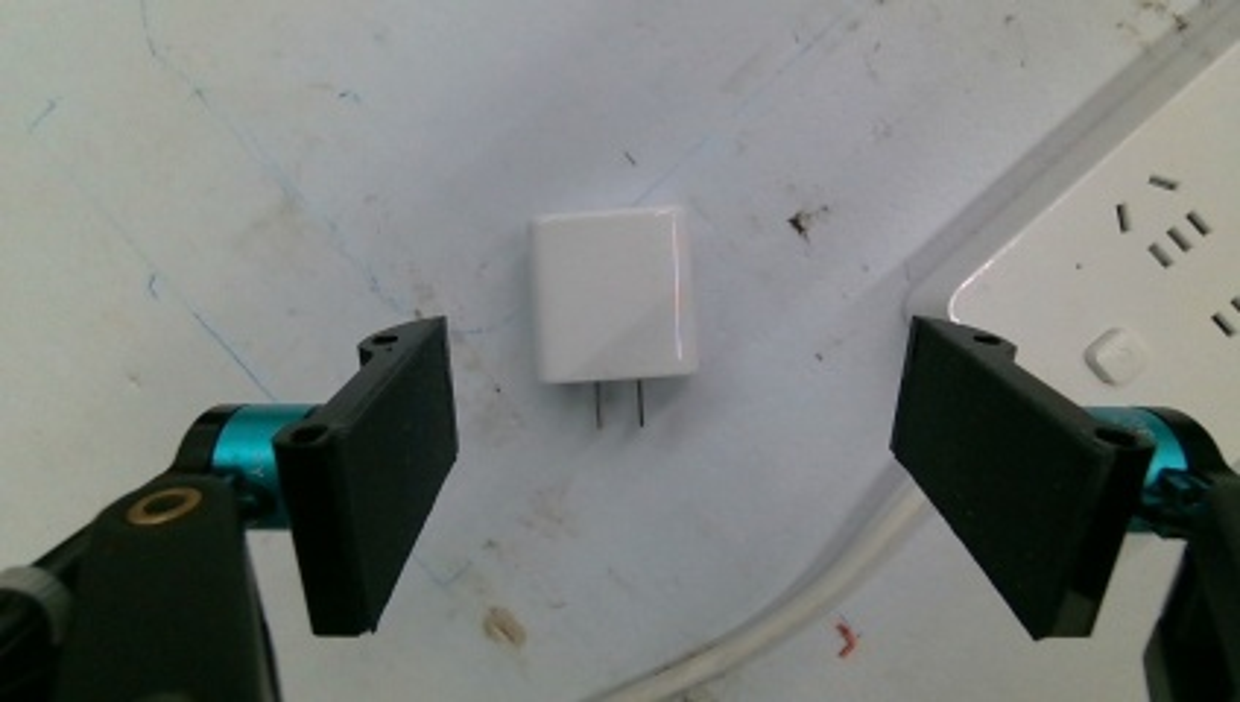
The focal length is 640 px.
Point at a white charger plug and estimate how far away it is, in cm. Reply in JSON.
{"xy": [612, 296], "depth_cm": 19.4}
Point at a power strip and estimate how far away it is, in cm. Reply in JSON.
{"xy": [1112, 276], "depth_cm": 17.0}
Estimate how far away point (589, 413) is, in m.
0.207
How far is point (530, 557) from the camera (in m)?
0.209
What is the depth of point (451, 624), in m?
0.211
